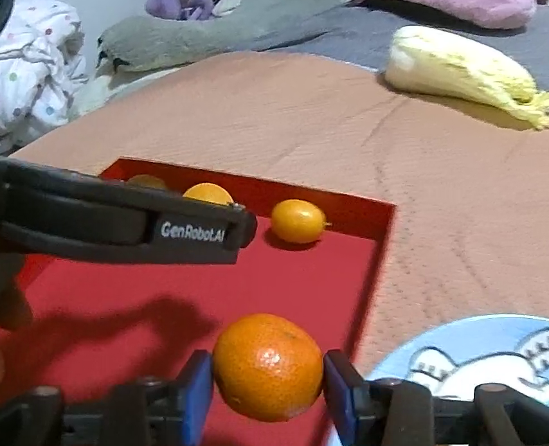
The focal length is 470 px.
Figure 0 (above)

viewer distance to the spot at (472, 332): 25.1 centimetres.
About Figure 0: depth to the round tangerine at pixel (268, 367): 12.6 centimetres.
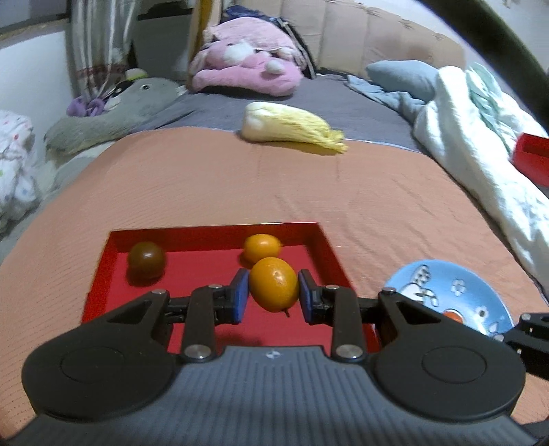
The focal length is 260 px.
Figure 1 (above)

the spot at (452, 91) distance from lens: 54.7 centimetres.
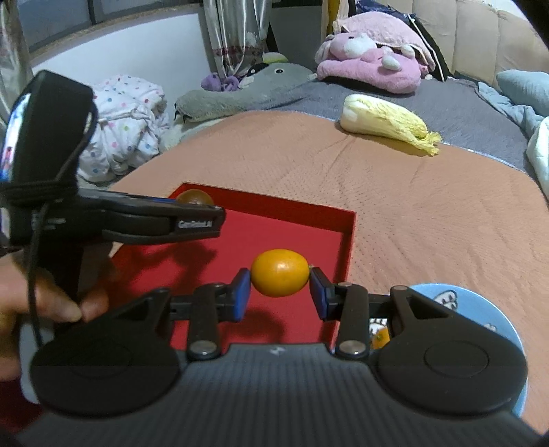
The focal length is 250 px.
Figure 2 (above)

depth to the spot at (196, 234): 14.6 centimetres.
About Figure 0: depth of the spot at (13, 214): 10.3 centimetres.
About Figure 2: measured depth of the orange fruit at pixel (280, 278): 13.0 centimetres.
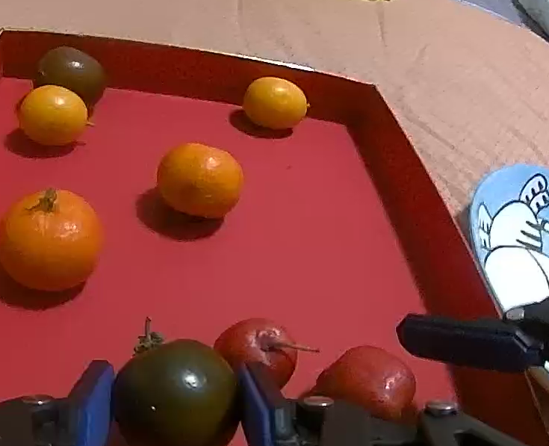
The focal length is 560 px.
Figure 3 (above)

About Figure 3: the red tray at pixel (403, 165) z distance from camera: 31.5 centimetres.
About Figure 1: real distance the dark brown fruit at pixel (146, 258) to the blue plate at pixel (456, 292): 35.7 centimetres.
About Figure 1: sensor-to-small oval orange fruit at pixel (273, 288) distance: 13.4 centimetres.
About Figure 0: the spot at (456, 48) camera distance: 50.7 centimetres.
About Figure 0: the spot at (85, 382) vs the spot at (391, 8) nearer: The spot at (85, 382).
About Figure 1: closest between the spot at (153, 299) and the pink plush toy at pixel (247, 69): The spot at (153, 299).
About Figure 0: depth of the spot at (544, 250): 32.2 centimetres.
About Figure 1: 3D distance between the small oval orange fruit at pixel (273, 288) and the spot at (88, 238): 26.0 centimetres.
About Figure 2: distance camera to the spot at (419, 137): 45.4 centimetres.
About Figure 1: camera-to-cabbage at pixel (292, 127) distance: 48.2 centimetres.
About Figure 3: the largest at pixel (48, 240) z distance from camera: 18.8 centimetres.
